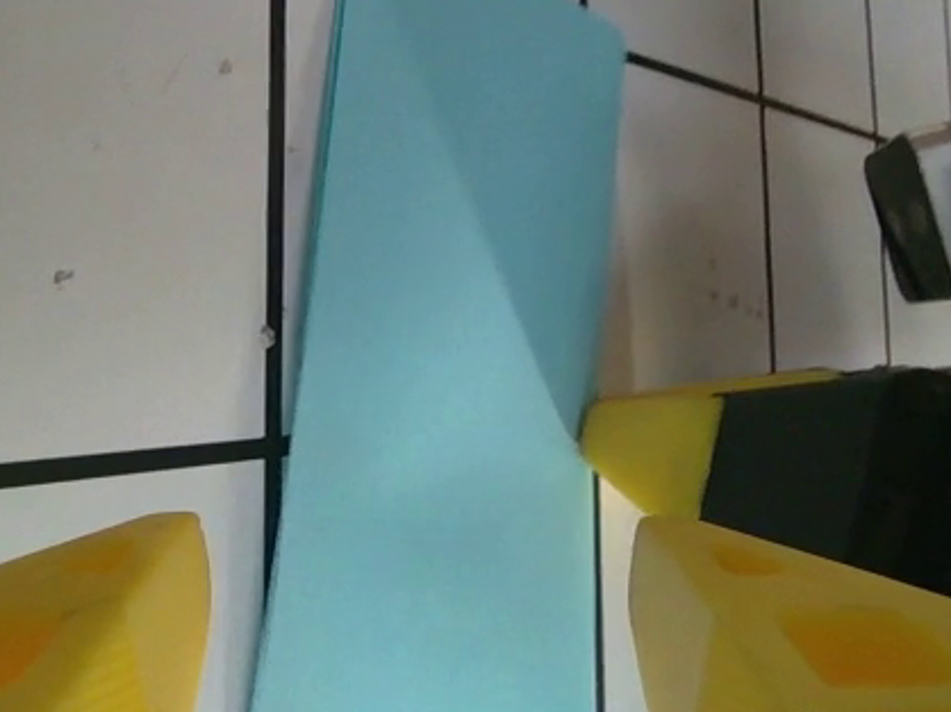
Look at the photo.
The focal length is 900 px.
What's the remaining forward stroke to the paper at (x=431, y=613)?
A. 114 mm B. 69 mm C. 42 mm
B
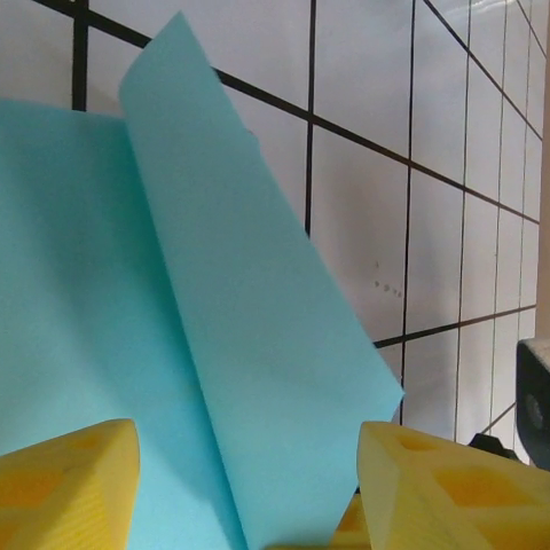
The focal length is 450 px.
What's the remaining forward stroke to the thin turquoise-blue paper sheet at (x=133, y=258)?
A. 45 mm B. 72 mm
A
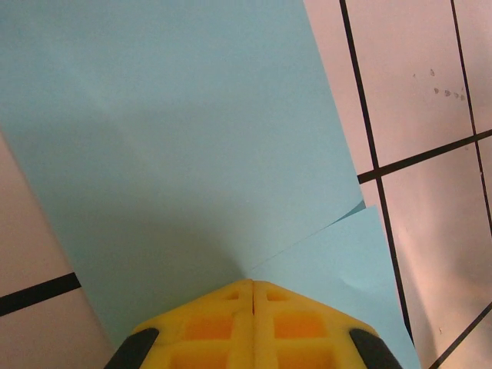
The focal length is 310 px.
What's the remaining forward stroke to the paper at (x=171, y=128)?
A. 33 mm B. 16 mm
B
